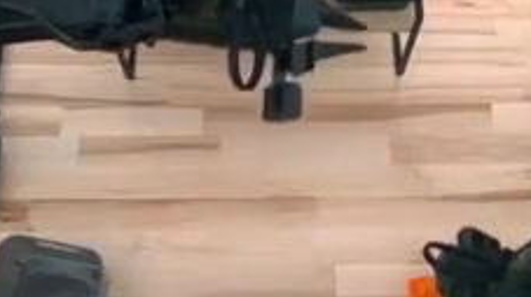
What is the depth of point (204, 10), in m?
0.633
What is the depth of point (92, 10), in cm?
62.9
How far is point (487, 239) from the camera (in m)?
0.858
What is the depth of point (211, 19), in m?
0.667
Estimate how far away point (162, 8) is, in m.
0.625
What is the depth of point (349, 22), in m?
0.738
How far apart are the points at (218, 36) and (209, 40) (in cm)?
1.0
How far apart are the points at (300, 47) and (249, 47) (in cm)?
4.8
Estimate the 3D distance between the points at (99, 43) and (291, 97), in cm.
17.6
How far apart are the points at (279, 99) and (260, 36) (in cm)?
6.0
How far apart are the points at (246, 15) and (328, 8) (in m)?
0.093
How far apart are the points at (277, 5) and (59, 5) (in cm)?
18.6
